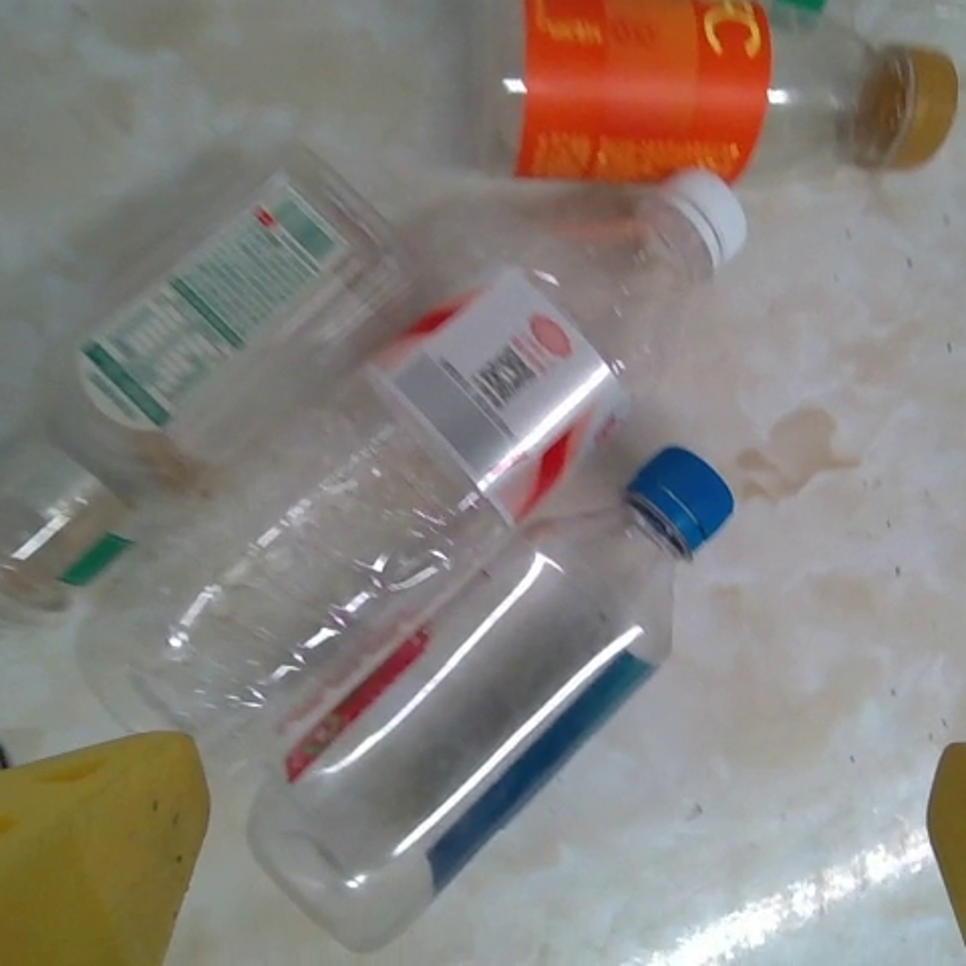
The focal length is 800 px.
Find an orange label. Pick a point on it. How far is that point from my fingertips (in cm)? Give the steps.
Where the fingertips would meet: pixel (568, 778), depth ≈ 9.4 cm
Orange label: pixel (645, 89), depth ≈ 23.3 cm
Forward = object depth - fingertip depth = 23.3 - 9.4 = 13.9 cm
Right of the fingertips ≈ 2.4 cm
Down from the fingertips ≈ -15.3 cm
Distance = √(forward² + right² + down²) = √(13.9² + 2.4² + (-15.3)²) = 20.8 cm
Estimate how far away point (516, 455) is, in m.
0.210
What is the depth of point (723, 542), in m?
0.274
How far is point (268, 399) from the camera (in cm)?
21.7
